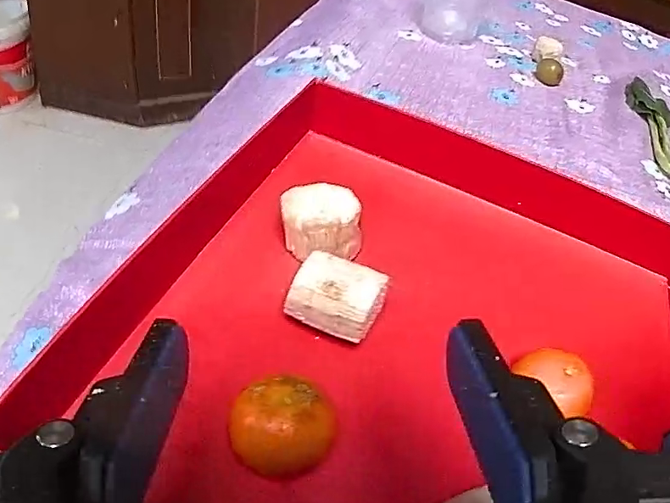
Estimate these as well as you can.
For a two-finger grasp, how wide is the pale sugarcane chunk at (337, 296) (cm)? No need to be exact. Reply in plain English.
Edge to edge, the pale sugarcane chunk at (337, 296) spans 3 centimeters.

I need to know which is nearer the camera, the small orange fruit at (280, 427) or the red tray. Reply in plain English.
Of the small orange fruit at (280, 427) and the red tray, the camera is closer to the small orange fruit.

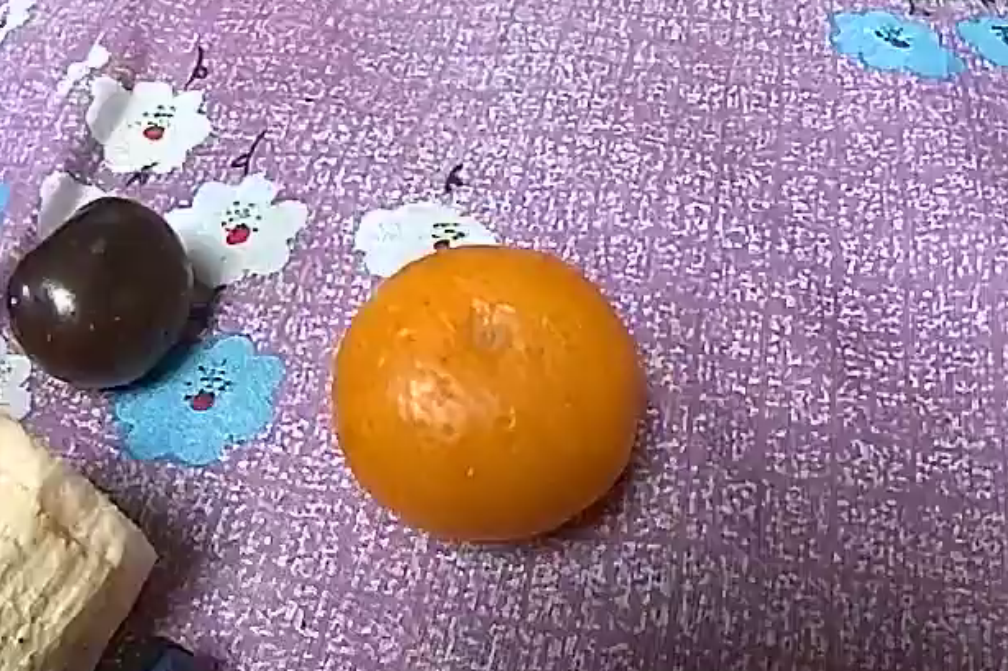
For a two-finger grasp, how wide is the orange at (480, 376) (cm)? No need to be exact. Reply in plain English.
Edge to edge, the orange at (480, 376) spans 4 centimeters.

